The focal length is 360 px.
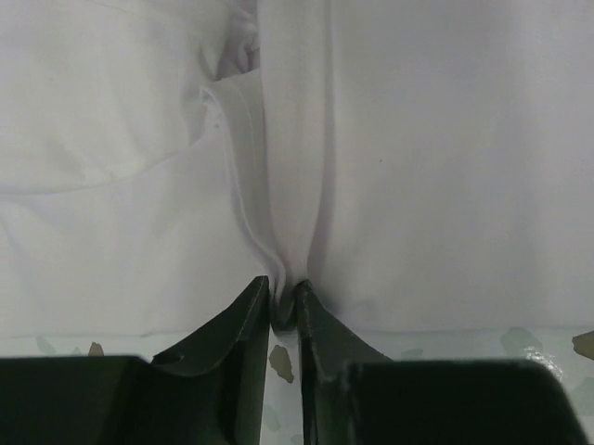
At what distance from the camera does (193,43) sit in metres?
0.161

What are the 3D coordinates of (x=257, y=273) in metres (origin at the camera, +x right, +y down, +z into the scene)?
(-0.022, 0.023, 0.175)

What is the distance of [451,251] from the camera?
0.153 metres

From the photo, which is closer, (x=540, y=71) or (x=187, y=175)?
(x=540, y=71)

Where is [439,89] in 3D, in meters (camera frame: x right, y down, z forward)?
(0.056, -0.056, 0.148)

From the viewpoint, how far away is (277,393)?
0.177m

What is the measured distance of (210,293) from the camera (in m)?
0.182

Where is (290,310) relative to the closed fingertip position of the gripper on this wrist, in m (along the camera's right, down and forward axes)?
(0.003, 0.014, 0.014)

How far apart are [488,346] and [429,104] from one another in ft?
0.347

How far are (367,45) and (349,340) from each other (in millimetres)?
122

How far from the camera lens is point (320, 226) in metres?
0.161

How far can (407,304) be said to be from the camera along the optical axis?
159 millimetres

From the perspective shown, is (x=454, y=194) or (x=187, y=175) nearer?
(x=454, y=194)

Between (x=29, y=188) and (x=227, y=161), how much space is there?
0.130 meters

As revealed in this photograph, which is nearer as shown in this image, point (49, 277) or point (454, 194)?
point (454, 194)

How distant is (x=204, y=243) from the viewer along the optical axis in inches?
7.12

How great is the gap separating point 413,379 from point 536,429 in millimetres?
10

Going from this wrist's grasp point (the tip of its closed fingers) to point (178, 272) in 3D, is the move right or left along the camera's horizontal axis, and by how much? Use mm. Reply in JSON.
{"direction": "left", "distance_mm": 56}

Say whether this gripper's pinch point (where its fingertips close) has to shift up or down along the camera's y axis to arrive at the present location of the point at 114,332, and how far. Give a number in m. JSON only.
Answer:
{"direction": "down", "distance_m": 0.034}

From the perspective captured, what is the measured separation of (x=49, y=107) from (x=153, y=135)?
0.070 metres

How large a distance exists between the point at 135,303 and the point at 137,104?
0.339 feet

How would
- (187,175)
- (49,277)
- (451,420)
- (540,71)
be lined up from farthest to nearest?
(49,277) → (187,175) → (540,71) → (451,420)

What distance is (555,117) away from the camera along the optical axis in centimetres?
14.0

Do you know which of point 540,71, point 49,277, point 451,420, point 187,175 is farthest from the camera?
point 49,277

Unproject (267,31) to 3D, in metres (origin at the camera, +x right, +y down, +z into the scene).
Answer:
(-0.015, -0.081, 0.150)

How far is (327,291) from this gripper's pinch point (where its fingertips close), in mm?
26

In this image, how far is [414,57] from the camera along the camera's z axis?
0.148 meters
